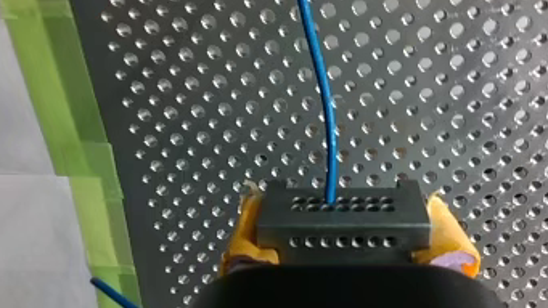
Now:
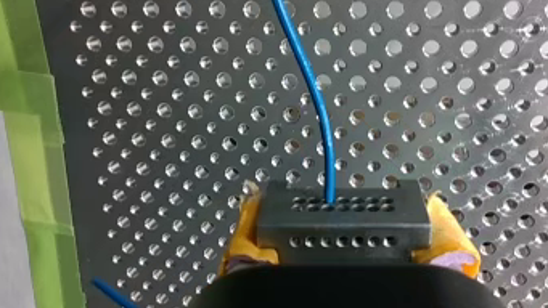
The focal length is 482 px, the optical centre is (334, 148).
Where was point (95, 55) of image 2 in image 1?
[146, 124]
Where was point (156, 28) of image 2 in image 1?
[197, 97]
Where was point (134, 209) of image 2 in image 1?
[187, 247]
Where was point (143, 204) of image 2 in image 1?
[195, 242]
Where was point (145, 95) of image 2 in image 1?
[190, 152]
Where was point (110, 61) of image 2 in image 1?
[158, 127]
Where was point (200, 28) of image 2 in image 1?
[233, 94]
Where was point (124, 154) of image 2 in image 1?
[176, 202]
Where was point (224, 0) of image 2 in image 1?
[252, 71]
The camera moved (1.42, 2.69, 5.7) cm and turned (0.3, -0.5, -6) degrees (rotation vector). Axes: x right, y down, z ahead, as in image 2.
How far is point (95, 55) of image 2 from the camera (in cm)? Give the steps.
Same point in image 1: (146, 124)
Lens distortion: small
Corrected for the turn = (146, 124) rotated by (-0.3, 0.5, 6) degrees = (154, 107)
Parallax in x = 154 - 95 = 59 px
Pixels from centre = 154 - 334 = -180 px
Depth = (focal length * move right - pixels from centre * move ahead) / parallax = (482 * 1.42 - (-180) * 5.7) / 59 = (684.44 - (-1026)) / 59 = 1710.44 / 59 = 29.0 cm
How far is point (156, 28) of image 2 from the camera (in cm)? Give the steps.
Same point in image 1: (197, 97)
Lens distortion: small
Corrected for the turn = (197, 97) rotated by (-0.3, 0.5, 6) degrees = (208, 86)
Parallax in y = 86 - 28 = 58 px
Pixels from centre = 86 - 148 = -62 px
Depth = (focal length * move down - pixels from centre * move ahead) / parallax = (482 * 2.69 - (-62) * 5.7) / 58 = (1296.58 - (-353.4)) / 58 = 1649.98 / 58 = 28.4 cm
